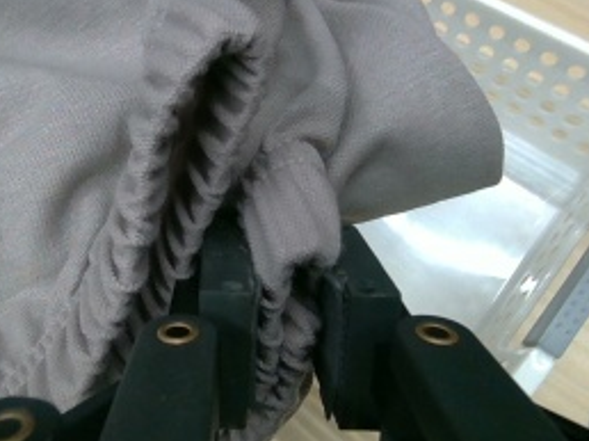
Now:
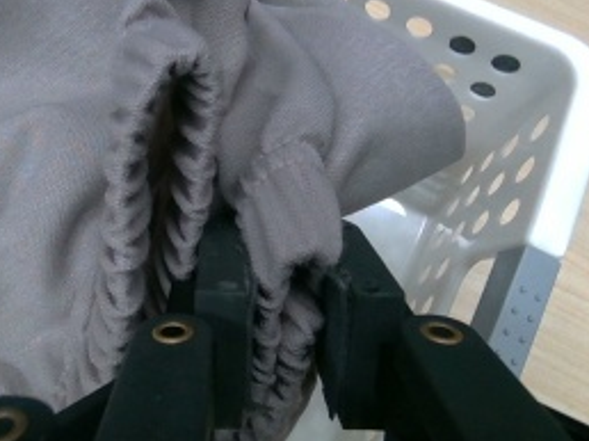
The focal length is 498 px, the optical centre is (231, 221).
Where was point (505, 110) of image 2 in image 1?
out of view
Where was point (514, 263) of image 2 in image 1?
out of view
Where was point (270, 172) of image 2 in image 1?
moved
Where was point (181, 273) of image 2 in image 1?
moved
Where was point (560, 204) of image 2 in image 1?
out of view
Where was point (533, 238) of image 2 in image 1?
out of view
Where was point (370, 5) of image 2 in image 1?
[545, 55]
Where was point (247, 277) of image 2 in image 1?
on the gripper
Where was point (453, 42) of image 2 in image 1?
out of view
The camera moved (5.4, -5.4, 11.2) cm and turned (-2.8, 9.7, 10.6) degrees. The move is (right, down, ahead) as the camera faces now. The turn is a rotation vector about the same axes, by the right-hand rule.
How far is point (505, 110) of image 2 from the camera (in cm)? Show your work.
In image 1: out of view, so can't triangulate
Estimated depth ≈ 17.6 cm
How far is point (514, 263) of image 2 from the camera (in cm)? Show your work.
In image 1: out of view, so can't triangulate
Estimated depth ≈ 13.4 cm
